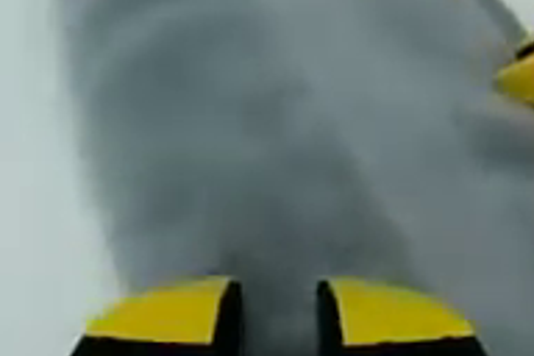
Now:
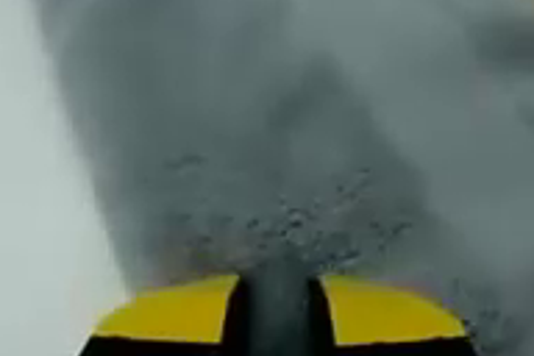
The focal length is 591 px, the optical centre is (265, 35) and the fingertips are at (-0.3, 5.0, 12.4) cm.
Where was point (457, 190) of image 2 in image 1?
[441, 264]
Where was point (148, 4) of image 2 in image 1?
[173, 64]
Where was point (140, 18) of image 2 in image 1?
[164, 75]
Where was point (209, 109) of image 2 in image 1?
[226, 171]
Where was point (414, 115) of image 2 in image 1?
[408, 193]
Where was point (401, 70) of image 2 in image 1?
[399, 154]
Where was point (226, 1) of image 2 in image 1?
[247, 72]
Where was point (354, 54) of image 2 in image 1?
[358, 135]
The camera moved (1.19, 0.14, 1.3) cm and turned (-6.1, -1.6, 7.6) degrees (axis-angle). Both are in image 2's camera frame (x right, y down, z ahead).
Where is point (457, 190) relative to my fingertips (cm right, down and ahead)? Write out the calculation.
Match in image 1: (441, 264)
Lens distortion: too large to triangulate
Estimated depth ≈ 14.2 cm
Right of the camera ≈ 4.9 cm
Down from the camera ≈ 4.0 cm
From the fingertips = (right, down, depth) − fingertips = (4.9, 4.0, 14.2) − (-0.3, 5.0, 12.4) = (5.2, -1.0, 1.8) cm
Would the fingertips close on that exact spot? no
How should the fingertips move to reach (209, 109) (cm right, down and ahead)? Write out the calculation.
Match in image 1: (226, 171)
Lens distortion: small
With the camera's turn undone = (226, 171) rotated by (6.1, 1.6, -7.6) degrees = (257, 109)
Parallax in x = 257 − 209 = 48 px
Pixels from centre = 257 − 265 = -8 px
Depth = (focal length × move right − pixels from centre × move ahead) ÷ parallax = (591 × 1.19 − (-8) × 1.3) ÷ 48 = (703.29 − (-10.4)) ÷ 48 = 713.69 ÷ 48 = 14.9 cm
Right of the camera = (x − centre x) × depth ÷ focal length = (209 − 265) × 14.9 ÷ 591 = -1.4 cm
Down from the camera = (y − centre y) × depth ÷ focal length = (109 − 35) × 14.9 ÷ 591 = 1.9 cm
From the fingertips = (right, down, depth) − fingertips = (-1.4, 1.9, 14.9) − (-0.3, 5.0, 12.4) = (-1.1, -3.1, 2.5) cm
Would the fingertips close on that exact spot? no
